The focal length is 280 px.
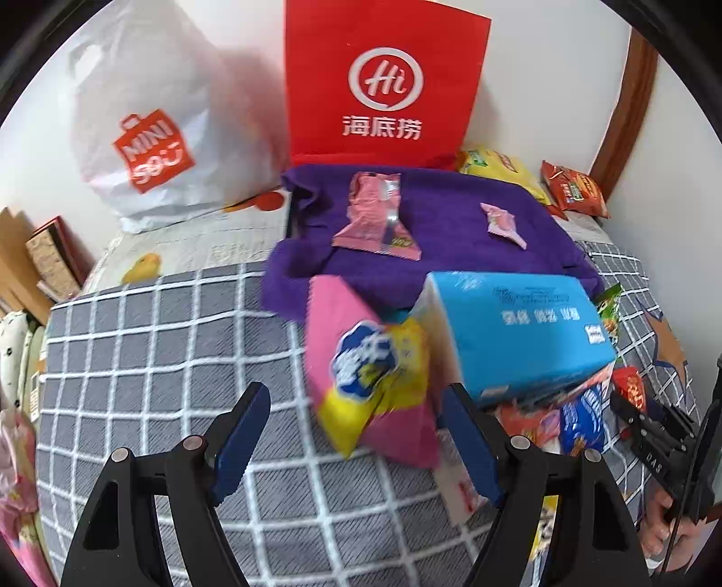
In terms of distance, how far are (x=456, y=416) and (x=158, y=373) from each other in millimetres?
209

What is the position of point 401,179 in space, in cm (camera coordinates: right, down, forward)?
(5.8, -17.3, 32.5)

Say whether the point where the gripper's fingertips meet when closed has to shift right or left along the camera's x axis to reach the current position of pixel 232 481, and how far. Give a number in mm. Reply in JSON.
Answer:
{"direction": "left", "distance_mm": 37}

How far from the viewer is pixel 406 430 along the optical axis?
134 mm

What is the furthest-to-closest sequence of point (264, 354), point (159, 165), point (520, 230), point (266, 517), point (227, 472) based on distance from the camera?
point (520, 230) > point (159, 165) > point (264, 354) > point (266, 517) > point (227, 472)

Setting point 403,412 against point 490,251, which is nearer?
point 403,412

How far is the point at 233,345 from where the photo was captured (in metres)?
0.194

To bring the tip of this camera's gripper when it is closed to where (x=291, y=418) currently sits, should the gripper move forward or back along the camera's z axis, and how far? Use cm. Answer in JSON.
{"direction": "forward", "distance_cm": 3.7}

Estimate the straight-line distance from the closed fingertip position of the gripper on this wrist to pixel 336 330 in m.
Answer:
0.030

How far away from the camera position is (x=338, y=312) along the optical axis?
0.476ft

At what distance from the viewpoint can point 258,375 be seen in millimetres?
184

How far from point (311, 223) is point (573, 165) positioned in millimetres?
624

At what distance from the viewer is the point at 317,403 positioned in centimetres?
14.3

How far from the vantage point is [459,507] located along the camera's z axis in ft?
0.443

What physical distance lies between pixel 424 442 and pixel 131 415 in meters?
0.213

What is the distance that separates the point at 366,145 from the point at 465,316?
260 millimetres

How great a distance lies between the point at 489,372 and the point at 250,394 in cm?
11.9

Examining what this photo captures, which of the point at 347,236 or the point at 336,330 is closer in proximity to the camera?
the point at 336,330

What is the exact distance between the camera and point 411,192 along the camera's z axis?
1.080 feet

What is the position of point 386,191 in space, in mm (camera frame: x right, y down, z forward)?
(28, -115, 244)

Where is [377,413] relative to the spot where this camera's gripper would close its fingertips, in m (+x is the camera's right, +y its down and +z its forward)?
(0.011, 0.015, 0.002)

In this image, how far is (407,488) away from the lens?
0.474 feet

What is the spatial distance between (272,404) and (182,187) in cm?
26.7

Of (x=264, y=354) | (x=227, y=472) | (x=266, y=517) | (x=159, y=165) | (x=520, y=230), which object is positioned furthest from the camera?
(x=520, y=230)

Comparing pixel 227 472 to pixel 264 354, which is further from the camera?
pixel 264 354

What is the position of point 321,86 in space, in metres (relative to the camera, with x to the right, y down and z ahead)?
(-0.039, -0.252, 0.230)

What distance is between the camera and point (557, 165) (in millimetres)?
428
